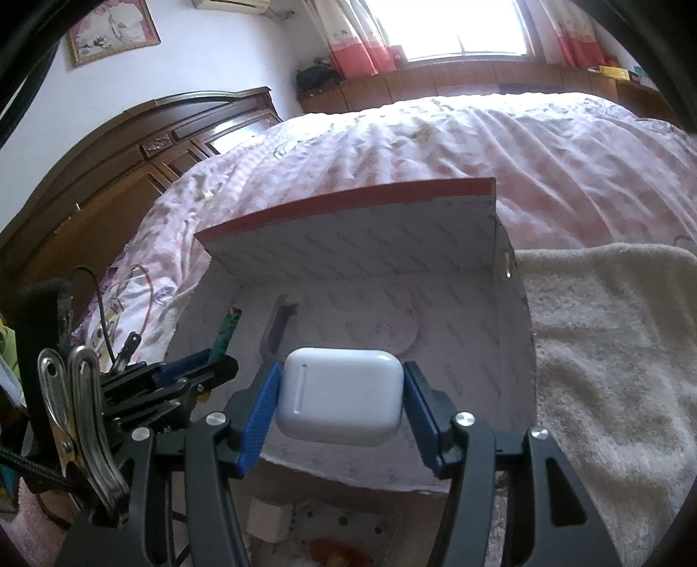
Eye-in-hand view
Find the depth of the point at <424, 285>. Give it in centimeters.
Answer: 21cm
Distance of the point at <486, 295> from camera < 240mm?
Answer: Yes
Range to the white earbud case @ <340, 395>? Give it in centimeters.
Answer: 10cm
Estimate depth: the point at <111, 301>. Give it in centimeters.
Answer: 42cm
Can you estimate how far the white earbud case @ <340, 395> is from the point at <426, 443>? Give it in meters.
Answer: 0.04m
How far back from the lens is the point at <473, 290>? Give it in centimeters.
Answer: 19cm
